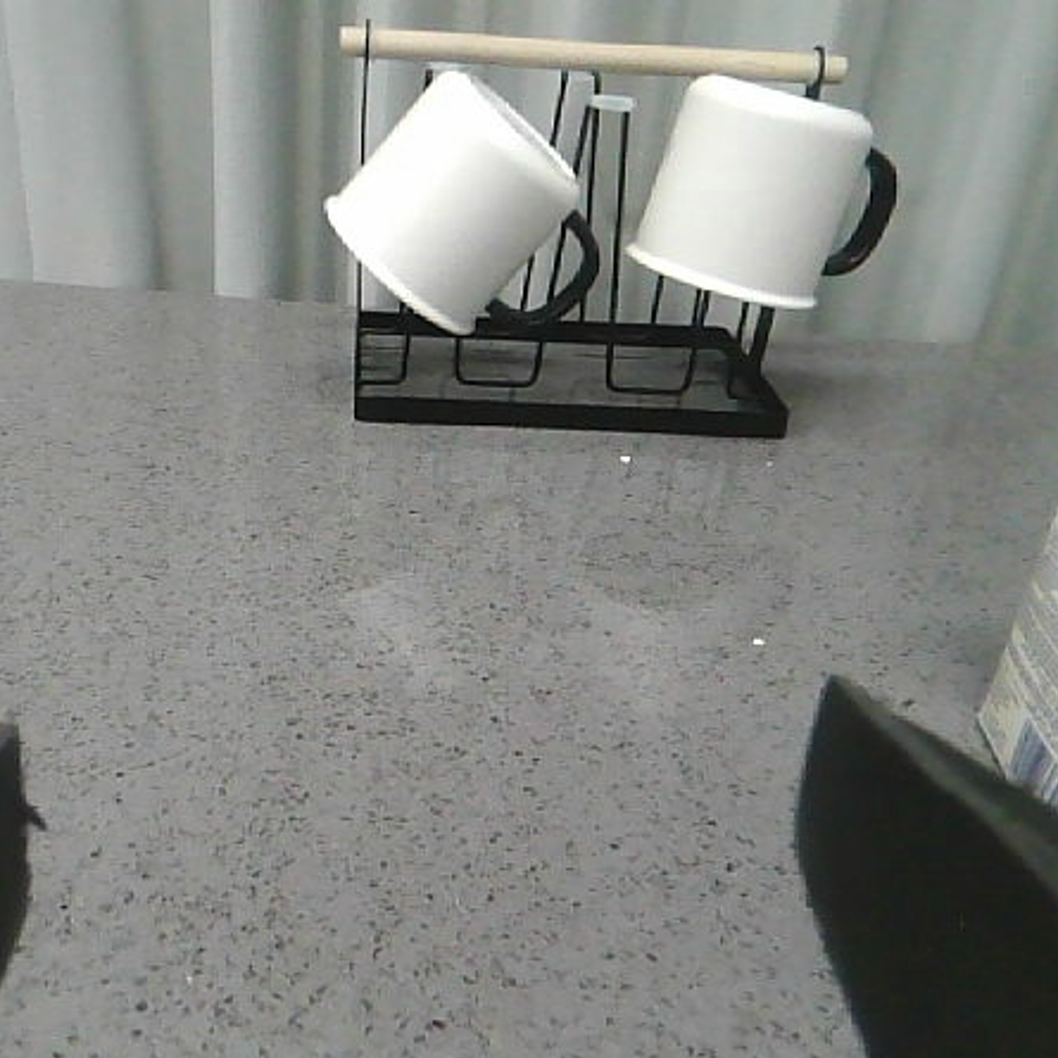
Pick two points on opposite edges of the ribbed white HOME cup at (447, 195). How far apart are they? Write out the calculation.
True size ≈ 8.3 cm
Edge pixels: (386, 141), (523, 262)
Size in the image = √((523 - 386)² + (262 - 141)²) = 183 px
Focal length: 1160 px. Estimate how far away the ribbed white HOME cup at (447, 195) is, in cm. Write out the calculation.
Depth = focal length · true size / size in the image = 1160 · 8.3 / 183 = 52.6 cm
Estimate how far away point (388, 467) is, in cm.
55.5
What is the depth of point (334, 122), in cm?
71.6
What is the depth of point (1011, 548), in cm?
51.9
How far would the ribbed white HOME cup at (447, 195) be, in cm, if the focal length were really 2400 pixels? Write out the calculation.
Depth = focal length · true size / size in the image = 2400 · 8.3 / 183 = 108.9 cm
